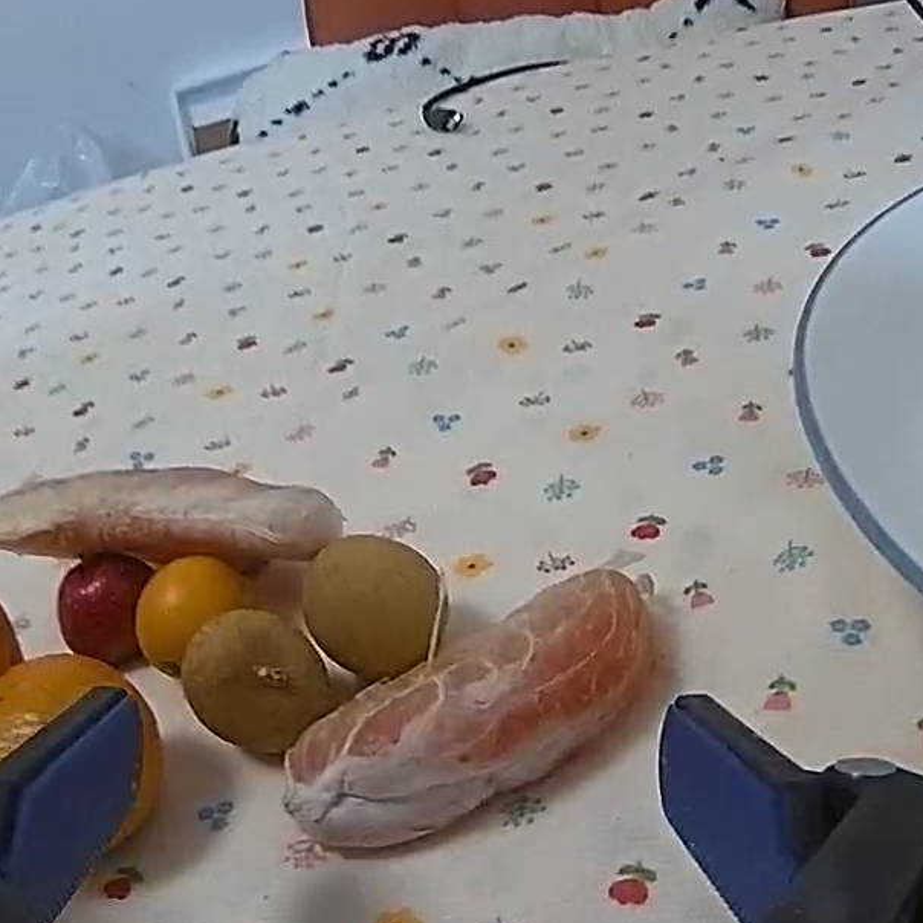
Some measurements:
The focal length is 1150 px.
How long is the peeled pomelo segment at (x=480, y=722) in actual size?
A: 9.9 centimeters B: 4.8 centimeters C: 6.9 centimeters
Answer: C
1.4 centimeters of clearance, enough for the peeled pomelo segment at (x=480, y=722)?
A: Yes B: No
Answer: B
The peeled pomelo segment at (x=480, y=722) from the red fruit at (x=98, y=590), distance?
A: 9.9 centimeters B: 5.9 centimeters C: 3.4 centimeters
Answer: A
